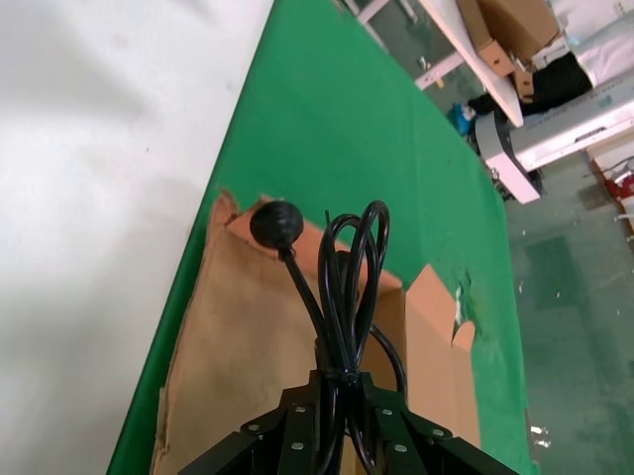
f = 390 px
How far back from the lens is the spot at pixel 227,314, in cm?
28.8cm
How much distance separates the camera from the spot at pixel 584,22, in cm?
462.4cm
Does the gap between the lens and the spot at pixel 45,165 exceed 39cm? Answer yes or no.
no
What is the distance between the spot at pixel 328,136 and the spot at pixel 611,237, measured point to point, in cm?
648.5cm
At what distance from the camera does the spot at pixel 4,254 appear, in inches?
8.3in
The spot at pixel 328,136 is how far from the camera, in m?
0.469m
